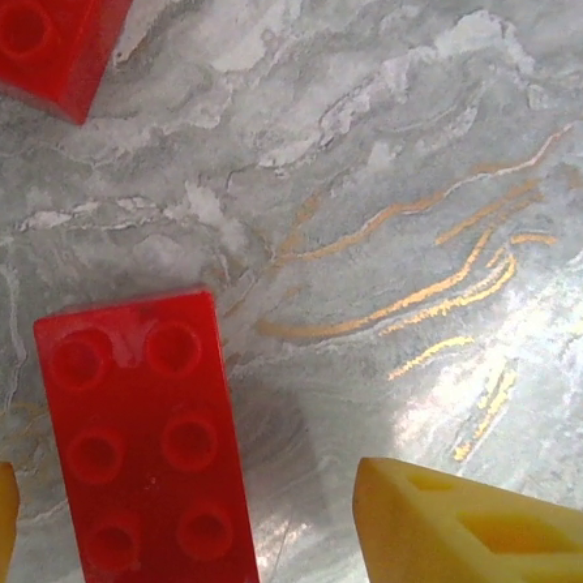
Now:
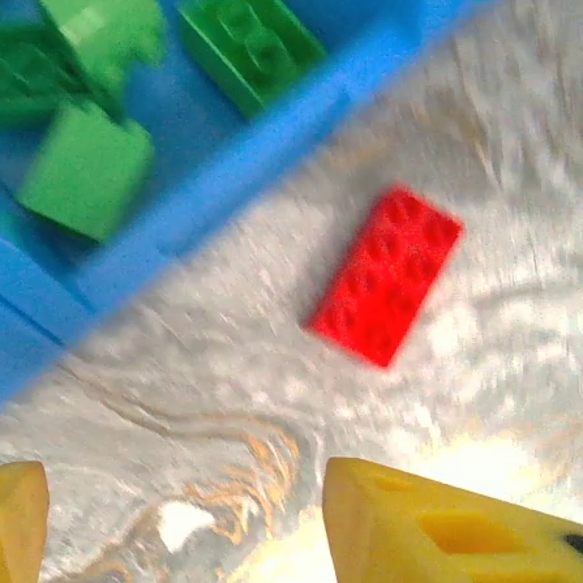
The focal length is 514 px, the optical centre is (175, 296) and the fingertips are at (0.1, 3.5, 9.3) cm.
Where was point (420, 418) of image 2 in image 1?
[200, 210]
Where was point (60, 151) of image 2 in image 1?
out of view
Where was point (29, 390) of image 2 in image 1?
out of view
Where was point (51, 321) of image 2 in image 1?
out of view
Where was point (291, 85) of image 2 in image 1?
out of view
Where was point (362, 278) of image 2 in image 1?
out of view
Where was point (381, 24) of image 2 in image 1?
out of view
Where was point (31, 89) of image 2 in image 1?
out of view
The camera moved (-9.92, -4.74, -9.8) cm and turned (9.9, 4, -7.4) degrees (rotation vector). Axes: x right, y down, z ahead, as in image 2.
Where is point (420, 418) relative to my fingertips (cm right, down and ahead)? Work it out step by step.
In image 1: (200, 210)
Lens distortion: small
With the camera's turn undone = (200, 210) rotated by (-9.9, -4, 7.4) degrees = (169, 301)
Parallax in x = 169 - 420 = -251 px
Pixels from centre = 169 - 175 = -6 px
Depth = (focal length × move right - pixels from centre × move ahead) / parallax = (514 × (-9.92) - (-6) × (-9.8)) / (-251) = (-5098.88 - 58.8) / (-251) = -5157.68 / (-251) = 20.5 cm
Right of the camera = (x - centre x) × depth / focal length = (420 - 175) × 20.5 / 514 = 9.8 cm
Down from the camera = (y - centre y) × depth / focal length = (418 - 296) × 20.5 / 514 = 4.9 cm
Offset = (right, down, depth) - fingertips = (9.8, 4.9, 20.5) - (0.1, 3.5, 9.3) = (9.7, 1.4, 11.2) cm
Between the fingers? no
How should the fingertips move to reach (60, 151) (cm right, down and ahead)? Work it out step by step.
In image 1: out of view, so can't triangulate
Depth by eye ≈ 17.1 cm
Right of the camera = (x - centre x) × depth / focal length = (60 - 175) × 17.1 / 514 = -3.8 cm
Down from the camera = (y - centre y) × depth / focal length = (151 - 296) × 17.1 / 514 = -4.8 cm
Offset = (right, down, depth) - fingertips = (-3.8, -4.8, 17.1) - (0.1, 3.5, 9.3) = (-3.9, -8.3, 7.8) cm
Between the fingers? no
